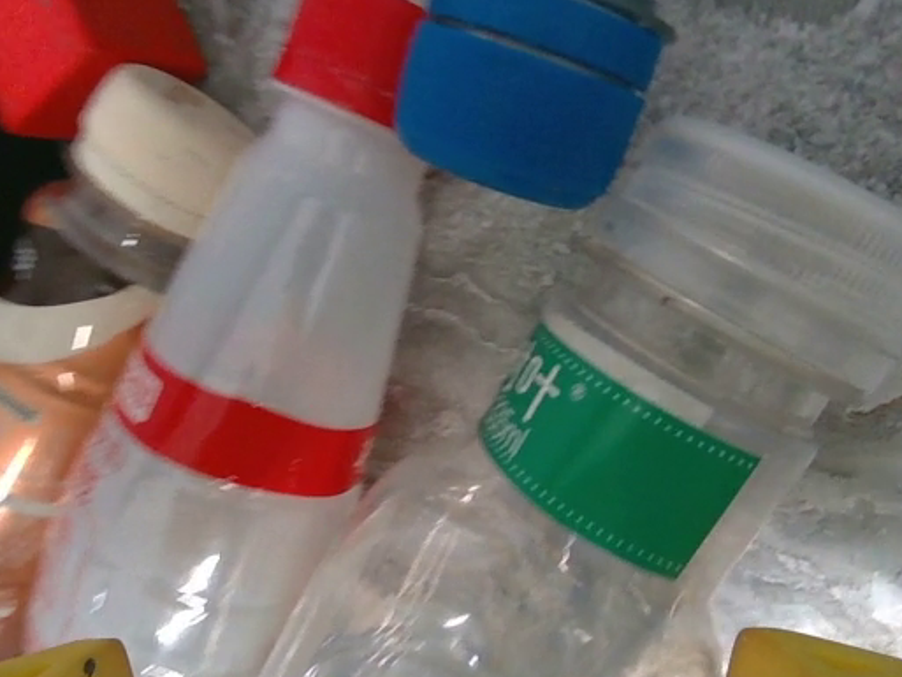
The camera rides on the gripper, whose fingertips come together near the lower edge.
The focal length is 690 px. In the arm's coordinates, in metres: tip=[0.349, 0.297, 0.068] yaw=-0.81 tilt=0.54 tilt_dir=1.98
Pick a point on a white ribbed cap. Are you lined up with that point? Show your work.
White ribbed cap: at (159, 145)
Spot straight below the gripper: (459, 637)
Gap right in the picture ≈ -0.058 m
Gap up in the picture ≈ 0.073 m
Picture right, in the arm's axes = (cos(yaw), sin(yaw)) = (cos(-0.81), sin(-0.81)) = (0.689, -0.724)
Picture up, in the arm's axes = (-sin(yaw), cos(yaw)) = (0.724, 0.689)
Move = gap right * picture right + gap up * picture up = -0.058 * (0.689, -0.724) + 0.073 * (0.724, 0.689) = (0.013, 0.092) m
Goal = tip + move = (0.349, 0.297) + (0.013, 0.092) = (0.362, 0.389) m
Distance to move = sqrt(0.013^2 + 0.092^2) = 0.093 m
Lined up (within 0.02 m)? 0.093 >= 0.02, so no
